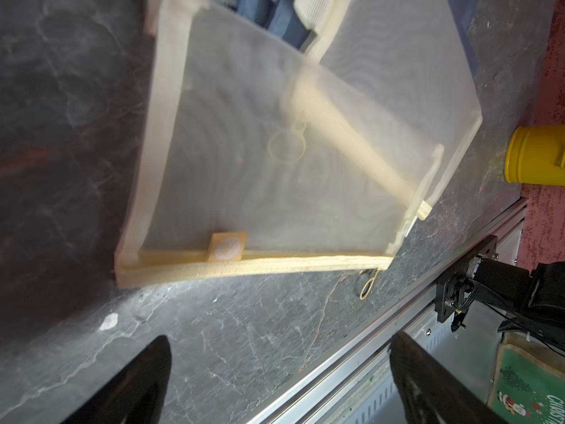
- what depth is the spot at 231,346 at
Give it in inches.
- 6.3 in
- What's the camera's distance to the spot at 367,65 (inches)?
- 5.7 in
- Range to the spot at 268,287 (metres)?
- 0.169 m
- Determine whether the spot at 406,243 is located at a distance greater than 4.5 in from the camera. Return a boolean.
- true
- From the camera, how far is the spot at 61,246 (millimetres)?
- 101 mm
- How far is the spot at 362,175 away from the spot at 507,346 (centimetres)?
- 74.9 cm
